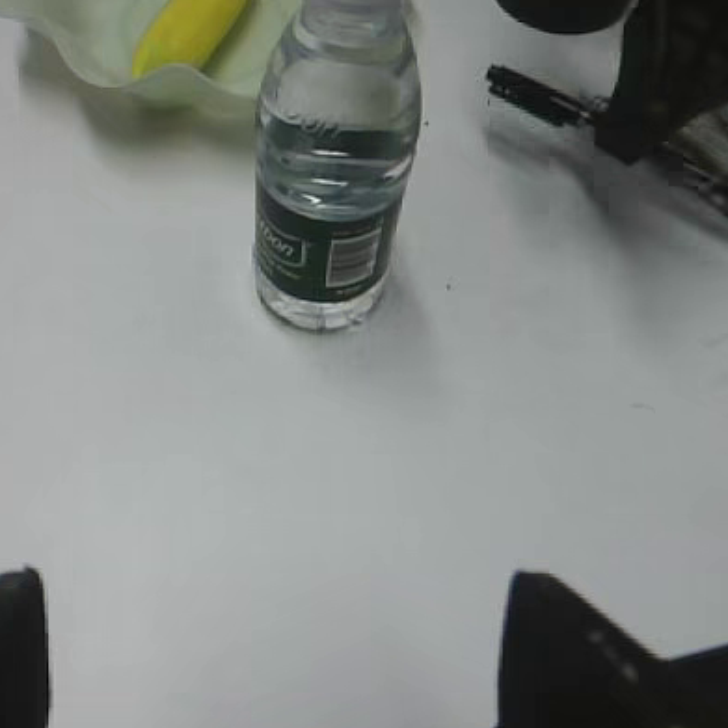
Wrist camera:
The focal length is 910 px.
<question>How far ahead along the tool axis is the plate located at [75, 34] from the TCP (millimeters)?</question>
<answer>Around 412 millimeters forward.</answer>
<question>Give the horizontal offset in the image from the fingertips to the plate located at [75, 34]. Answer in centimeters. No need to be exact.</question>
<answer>Estimate: 10 centimeters to the left.</answer>
